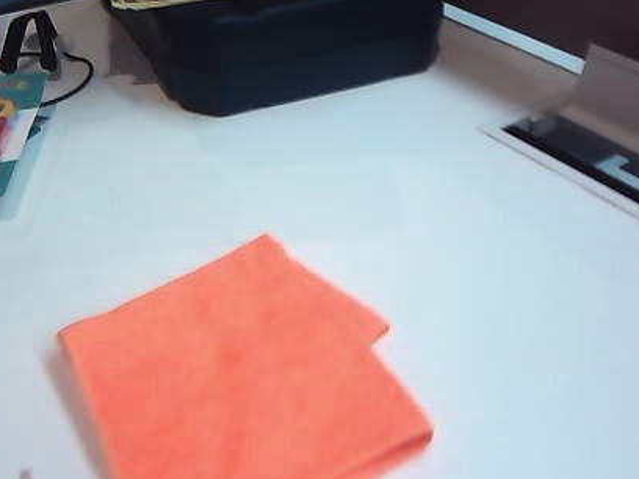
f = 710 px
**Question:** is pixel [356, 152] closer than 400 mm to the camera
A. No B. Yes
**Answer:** A.

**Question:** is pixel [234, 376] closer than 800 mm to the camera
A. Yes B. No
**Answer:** A.

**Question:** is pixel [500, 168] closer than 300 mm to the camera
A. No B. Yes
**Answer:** A.

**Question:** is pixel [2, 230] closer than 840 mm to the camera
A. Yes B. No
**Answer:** A.

